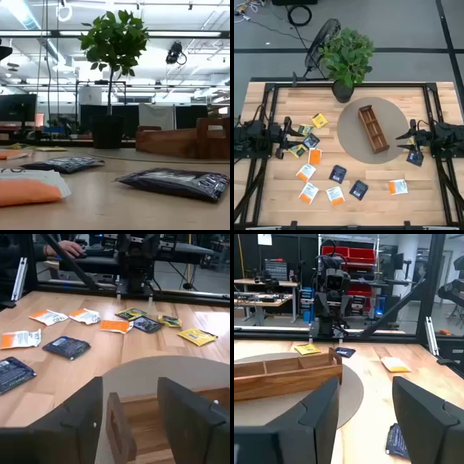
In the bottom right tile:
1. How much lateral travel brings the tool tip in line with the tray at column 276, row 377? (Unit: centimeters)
15.1cm to the left
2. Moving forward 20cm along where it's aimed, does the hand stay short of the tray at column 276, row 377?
yes
